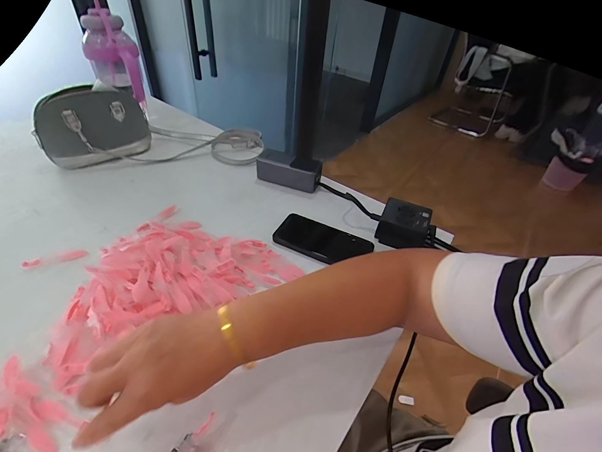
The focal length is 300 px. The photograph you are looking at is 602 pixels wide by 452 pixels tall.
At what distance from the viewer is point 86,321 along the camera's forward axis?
1.144 ft

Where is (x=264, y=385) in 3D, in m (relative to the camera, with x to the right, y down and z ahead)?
(-0.039, 0.174, 0.321)

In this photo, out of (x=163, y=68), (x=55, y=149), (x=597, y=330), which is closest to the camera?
(x=597, y=330)

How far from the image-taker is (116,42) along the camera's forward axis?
0.61 m

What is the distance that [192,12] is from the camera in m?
1.63

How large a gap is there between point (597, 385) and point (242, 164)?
2.077 feet

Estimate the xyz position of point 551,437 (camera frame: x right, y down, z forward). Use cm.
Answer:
(15.1, 12.7, 17.8)

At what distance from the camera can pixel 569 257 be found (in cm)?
22.7

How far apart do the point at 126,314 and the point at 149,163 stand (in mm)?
385

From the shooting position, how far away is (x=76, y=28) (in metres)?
0.62

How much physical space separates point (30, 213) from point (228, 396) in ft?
1.54

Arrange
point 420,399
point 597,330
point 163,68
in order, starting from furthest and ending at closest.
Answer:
point 163,68 → point 420,399 → point 597,330

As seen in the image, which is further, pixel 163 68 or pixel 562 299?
pixel 163 68

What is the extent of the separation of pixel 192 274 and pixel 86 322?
0.13 meters

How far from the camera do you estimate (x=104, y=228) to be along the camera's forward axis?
0.49m

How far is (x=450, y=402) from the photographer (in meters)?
1.02

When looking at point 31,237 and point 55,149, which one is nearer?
point 31,237

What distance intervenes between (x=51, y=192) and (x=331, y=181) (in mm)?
529

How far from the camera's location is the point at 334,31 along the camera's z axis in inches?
49.26

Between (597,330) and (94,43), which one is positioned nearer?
(597,330)

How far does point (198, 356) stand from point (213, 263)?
0.629 ft

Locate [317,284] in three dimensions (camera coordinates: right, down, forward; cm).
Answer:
(1.6, 5.8, 29.5)

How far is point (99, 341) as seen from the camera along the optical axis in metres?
0.33
